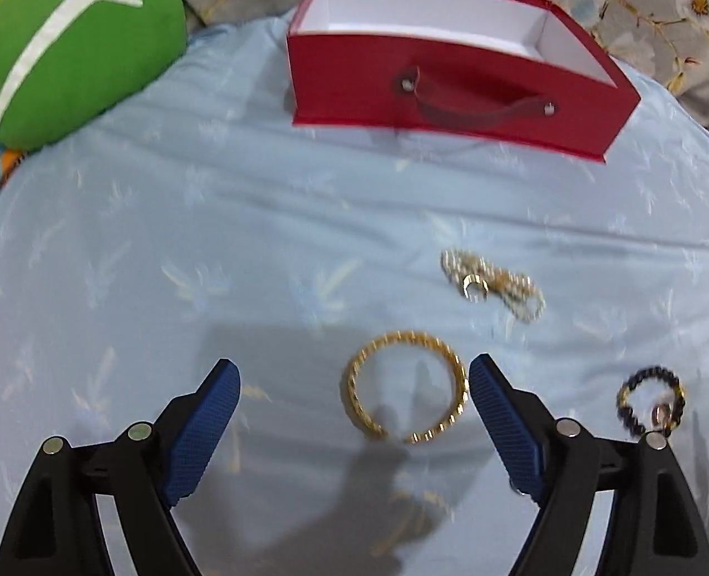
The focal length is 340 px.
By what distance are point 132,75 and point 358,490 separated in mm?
505

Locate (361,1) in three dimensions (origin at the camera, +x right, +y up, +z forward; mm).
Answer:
(11, 383, 342)

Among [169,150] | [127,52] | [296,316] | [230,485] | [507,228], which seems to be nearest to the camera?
[230,485]

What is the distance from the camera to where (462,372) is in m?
0.167

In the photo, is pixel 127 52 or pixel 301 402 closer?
pixel 301 402

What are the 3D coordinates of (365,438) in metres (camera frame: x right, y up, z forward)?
(0.005, -0.072, 0.153)

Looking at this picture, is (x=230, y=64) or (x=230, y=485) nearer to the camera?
(x=230, y=485)

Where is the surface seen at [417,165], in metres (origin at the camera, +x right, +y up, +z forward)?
(0.048, 0.093, 0.249)

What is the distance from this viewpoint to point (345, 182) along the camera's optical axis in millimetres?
237

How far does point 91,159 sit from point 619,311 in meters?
0.489

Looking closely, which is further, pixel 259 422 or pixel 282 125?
pixel 282 125

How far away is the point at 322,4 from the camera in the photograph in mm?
314

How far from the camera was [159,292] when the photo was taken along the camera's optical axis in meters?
0.188

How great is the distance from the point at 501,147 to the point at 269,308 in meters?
0.244

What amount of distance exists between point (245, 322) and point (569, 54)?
0.473 meters

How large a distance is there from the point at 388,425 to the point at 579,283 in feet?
0.520

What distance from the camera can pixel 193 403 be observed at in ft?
0.276

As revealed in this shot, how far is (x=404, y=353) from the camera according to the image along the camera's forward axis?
175 millimetres

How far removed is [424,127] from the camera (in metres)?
0.275

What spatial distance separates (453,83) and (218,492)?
31.6 centimetres

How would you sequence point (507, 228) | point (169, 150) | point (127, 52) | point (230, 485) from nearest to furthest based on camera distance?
point (230, 485)
point (507, 228)
point (169, 150)
point (127, 52)

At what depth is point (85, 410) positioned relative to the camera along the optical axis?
0.146 meters

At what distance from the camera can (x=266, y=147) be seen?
0.260 meters
